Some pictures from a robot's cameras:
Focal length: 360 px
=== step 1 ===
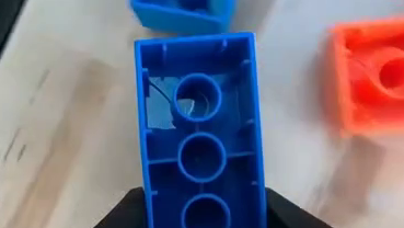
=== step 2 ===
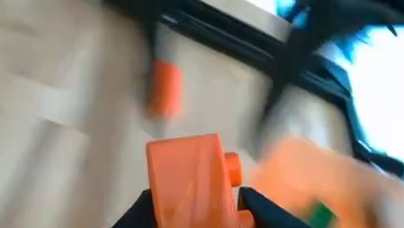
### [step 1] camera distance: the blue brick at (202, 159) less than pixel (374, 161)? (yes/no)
Yes

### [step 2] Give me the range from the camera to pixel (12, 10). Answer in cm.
38.8

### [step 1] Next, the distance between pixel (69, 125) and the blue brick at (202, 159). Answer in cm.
6.7

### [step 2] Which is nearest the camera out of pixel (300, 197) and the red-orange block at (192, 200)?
red-orange block at (192, 200)

